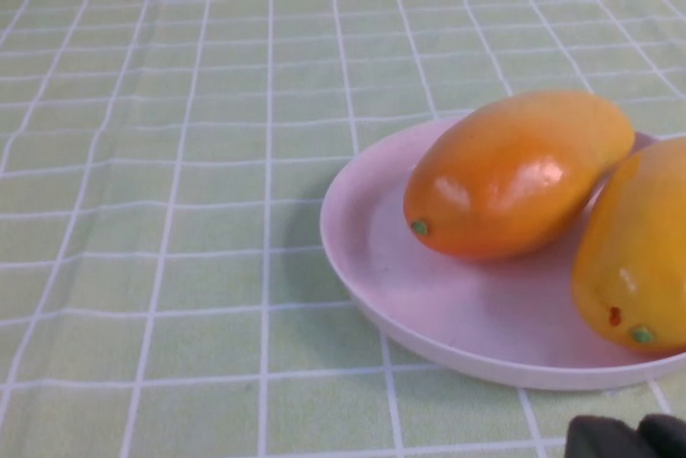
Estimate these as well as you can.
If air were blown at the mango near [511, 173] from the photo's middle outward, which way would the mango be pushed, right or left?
Right
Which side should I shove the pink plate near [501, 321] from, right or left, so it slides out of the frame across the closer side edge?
Left
